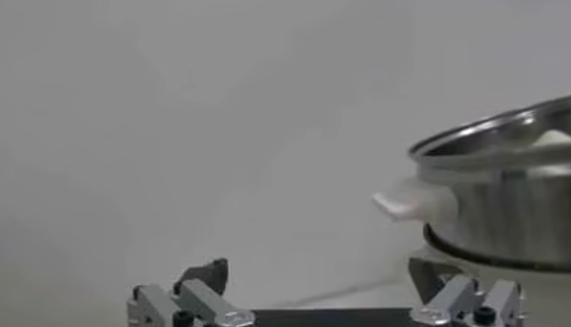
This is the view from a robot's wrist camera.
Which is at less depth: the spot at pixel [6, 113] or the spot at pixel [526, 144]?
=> spot at pixel [526, 144]
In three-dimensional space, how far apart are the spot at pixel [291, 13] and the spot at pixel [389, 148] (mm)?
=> 243
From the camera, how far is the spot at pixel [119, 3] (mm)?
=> 646
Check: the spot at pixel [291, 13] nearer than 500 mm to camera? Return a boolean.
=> false
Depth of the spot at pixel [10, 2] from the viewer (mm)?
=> 646
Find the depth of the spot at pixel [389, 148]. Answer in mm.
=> 673
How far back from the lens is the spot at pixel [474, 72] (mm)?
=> 657
